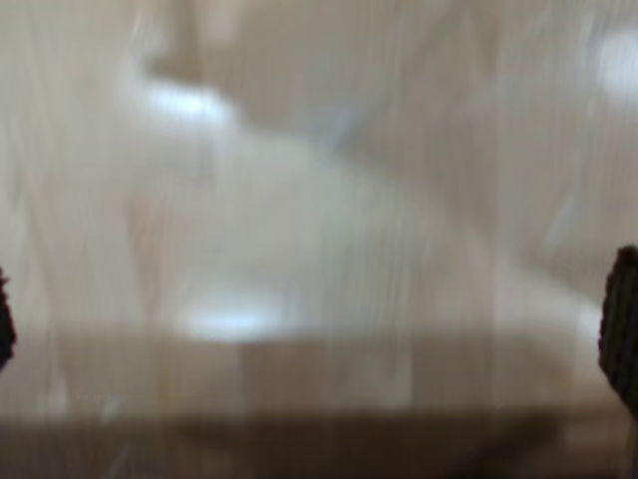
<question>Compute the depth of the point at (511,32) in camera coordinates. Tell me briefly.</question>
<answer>28.3 centimetres from the camera.</answer>
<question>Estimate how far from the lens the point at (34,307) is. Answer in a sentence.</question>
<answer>The point at (34,307) sits about 30.3 centimetres away.</answer>
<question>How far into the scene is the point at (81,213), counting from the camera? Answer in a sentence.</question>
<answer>The depth is 29.2 centimetres.</answer>
